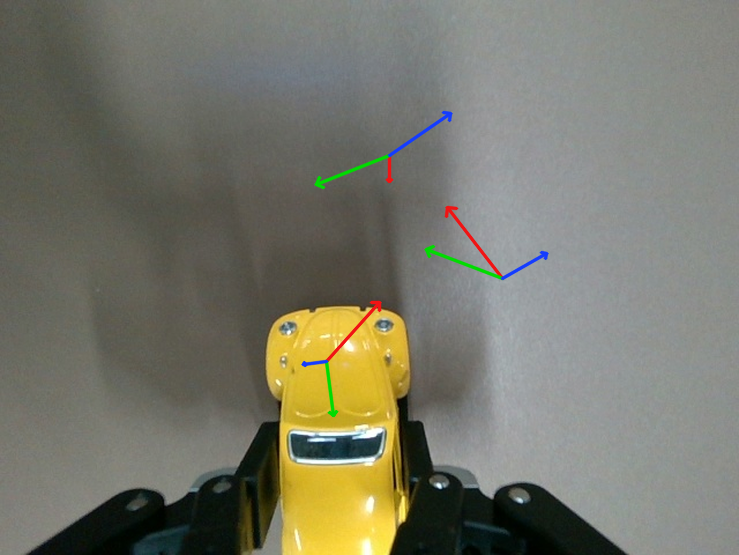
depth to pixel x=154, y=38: 144mm
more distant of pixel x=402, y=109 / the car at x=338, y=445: pixel x=402, y=109
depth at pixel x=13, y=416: 162mm
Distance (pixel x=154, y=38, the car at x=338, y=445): 139mm
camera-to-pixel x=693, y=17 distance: 141mm
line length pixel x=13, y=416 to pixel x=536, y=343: 191mm
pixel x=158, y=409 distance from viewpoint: 161mm
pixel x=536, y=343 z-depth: 157mm
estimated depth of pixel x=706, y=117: 145mm
